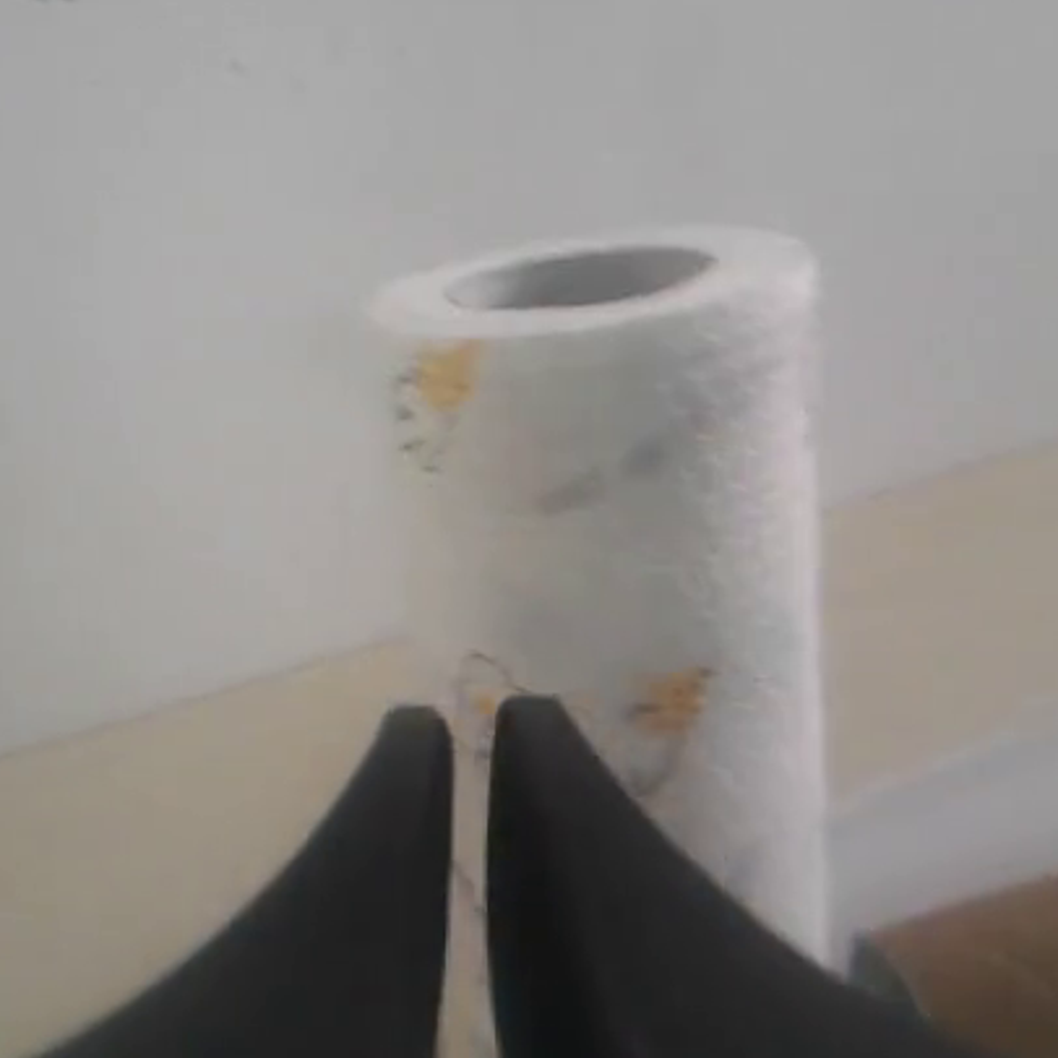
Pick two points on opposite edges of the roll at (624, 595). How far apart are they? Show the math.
True span ≈ 7.6 cm
Edge pixels: (410, 600), (819, 592)
Apparent span = sqrt((819 - 410)^2 + (600 - 592)^2) = 409 px
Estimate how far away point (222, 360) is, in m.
0.56
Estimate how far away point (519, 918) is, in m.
0.09
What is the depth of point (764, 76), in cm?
59.6
